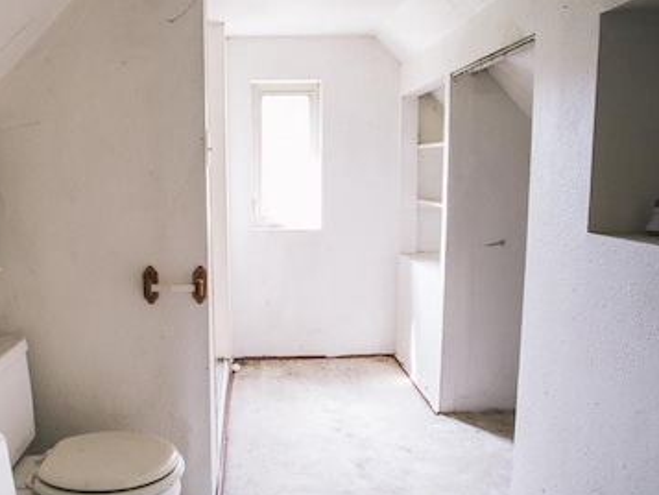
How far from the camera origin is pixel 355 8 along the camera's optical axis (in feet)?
9.74

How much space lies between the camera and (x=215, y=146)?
281 cm

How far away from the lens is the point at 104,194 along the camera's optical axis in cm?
191

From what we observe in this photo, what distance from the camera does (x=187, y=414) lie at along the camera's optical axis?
2.03 m

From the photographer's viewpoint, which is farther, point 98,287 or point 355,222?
point 355,222

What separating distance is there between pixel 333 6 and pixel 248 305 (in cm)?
180

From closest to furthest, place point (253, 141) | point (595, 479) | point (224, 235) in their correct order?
point (595, 479), point (224, 235), point (253, 141)

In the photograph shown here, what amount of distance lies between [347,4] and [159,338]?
1.85 metres

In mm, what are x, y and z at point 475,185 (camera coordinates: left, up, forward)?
(-677, 292, 2957)

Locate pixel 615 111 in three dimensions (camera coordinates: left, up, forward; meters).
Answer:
(-0.75, 0.36, 1.71)

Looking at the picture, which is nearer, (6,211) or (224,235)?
(6,211)

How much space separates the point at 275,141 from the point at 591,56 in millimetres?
2244

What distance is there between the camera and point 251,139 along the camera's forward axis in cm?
357

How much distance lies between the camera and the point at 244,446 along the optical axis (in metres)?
2.61

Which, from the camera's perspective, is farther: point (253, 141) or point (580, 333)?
point (253, 141)

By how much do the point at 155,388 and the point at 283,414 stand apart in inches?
42.2

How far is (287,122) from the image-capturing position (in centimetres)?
369

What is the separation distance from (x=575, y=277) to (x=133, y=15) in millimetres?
1566

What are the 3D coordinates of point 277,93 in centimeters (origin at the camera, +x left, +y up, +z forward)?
(33, 95, 366)

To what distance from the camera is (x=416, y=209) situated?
372cm

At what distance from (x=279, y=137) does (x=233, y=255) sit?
2.59 ft

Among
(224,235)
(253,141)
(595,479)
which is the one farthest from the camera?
(253,141)

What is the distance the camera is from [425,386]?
3215 mm
